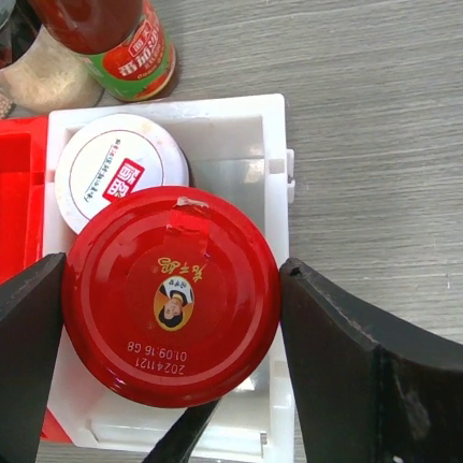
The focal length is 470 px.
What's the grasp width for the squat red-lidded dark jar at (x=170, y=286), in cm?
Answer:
6.3
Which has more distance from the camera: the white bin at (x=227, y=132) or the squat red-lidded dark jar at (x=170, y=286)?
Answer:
white bin
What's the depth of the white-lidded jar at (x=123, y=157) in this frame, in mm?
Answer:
208
